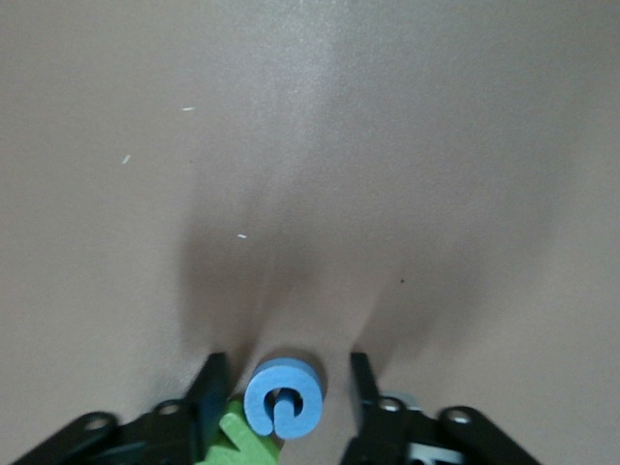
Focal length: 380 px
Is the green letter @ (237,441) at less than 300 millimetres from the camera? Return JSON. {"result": true}
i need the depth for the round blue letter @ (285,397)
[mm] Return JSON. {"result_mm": 148}
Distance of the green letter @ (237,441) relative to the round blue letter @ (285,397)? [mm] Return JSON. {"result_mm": 26}
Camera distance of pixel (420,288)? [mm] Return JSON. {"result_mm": 149}
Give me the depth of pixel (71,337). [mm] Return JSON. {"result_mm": 154}
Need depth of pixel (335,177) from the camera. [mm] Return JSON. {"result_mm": 144}
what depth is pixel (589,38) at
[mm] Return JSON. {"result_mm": 137}
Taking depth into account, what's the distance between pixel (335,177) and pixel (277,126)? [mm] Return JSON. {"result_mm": 29}
